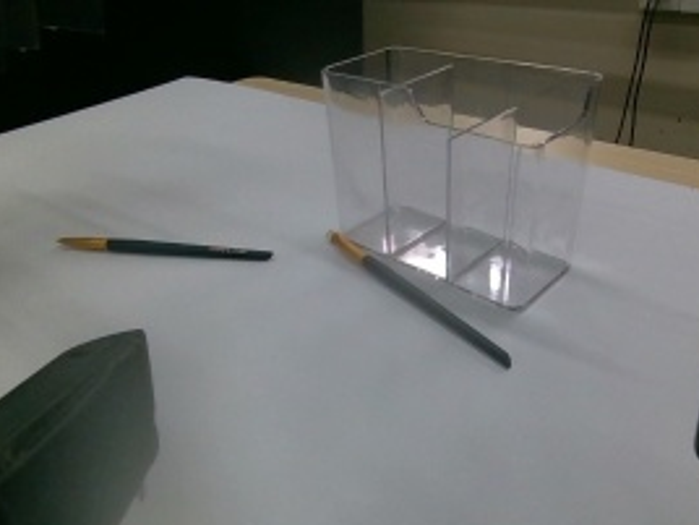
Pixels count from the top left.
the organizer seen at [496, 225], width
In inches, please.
Just about 5.0in.

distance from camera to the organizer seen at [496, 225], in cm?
Estimated at 25.9cm.

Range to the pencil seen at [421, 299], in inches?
About 11.3in.

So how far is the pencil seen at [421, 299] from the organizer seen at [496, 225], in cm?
Somewhere around 5.4cm.

